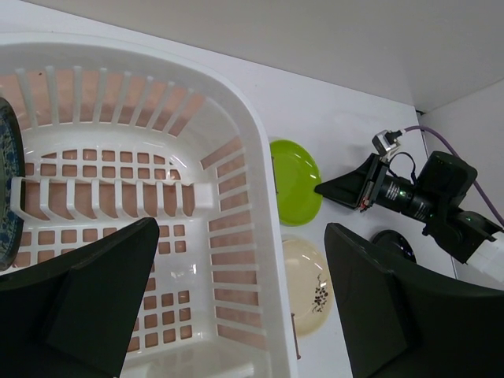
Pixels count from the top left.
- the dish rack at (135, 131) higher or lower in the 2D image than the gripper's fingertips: higher
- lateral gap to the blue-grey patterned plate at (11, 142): left: 0.24 metres
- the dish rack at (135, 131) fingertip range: 0.31 metres
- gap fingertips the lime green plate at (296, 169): 0.43 metres
